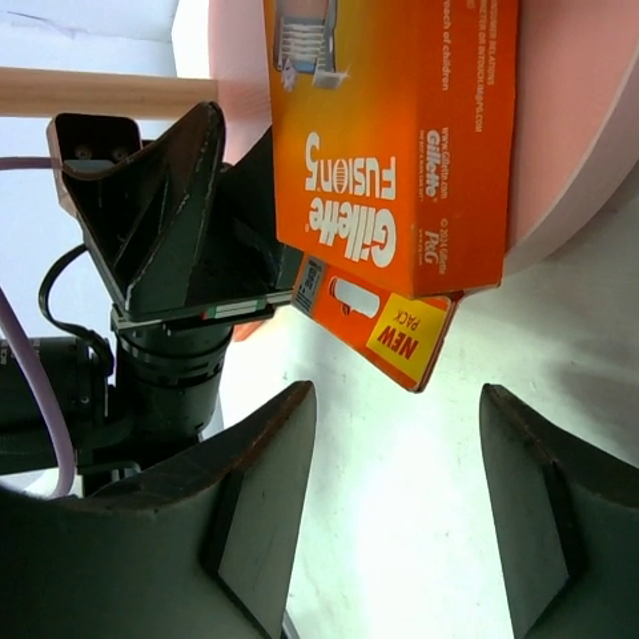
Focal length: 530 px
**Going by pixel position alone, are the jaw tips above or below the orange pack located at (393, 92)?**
Below.

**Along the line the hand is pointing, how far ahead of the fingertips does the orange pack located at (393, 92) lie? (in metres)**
0.023 m.

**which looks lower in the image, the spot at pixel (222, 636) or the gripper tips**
The spot at pixel (222, 636).

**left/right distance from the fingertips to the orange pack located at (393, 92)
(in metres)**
Right: 0.002 m.

